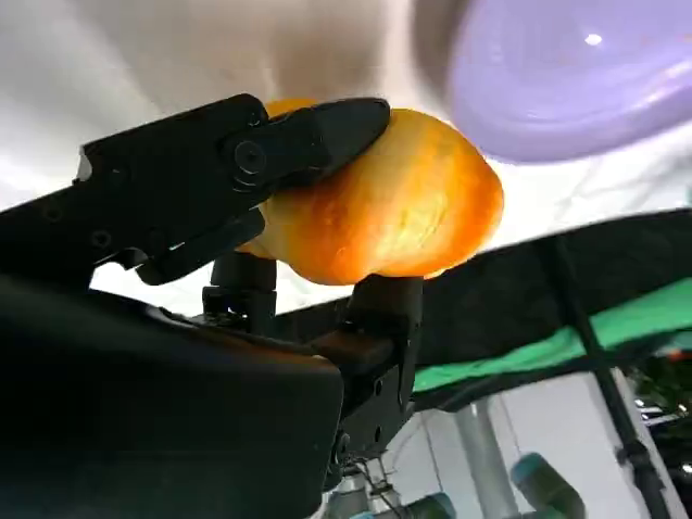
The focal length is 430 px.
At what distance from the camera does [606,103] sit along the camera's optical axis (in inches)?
9.24

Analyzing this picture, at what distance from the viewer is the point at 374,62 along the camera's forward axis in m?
0.19

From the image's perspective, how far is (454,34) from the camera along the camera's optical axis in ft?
0.59

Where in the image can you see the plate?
(563, 75)

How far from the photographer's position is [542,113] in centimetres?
23.3

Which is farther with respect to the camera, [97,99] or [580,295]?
[580,295]

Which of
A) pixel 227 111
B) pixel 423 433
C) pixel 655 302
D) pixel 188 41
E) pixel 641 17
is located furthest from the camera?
pixel 423 433

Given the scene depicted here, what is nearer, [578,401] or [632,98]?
[632,98]

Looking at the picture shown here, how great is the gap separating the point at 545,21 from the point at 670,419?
432.8 centimetres

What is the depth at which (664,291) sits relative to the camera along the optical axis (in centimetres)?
67.7

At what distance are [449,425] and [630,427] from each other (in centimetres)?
115.2

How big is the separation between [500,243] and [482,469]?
4.612ft

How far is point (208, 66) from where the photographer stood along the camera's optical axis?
0.559 feet

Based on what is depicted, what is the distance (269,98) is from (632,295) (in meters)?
0.71

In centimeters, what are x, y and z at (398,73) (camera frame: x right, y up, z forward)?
(2.4, 8.6, 19.6)

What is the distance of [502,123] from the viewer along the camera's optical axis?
0.745 feet

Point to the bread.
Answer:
(389, 206)

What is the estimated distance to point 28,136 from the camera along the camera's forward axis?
0.19 m

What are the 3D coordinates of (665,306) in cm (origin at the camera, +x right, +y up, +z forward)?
(51.3, -7.6, 67.7)
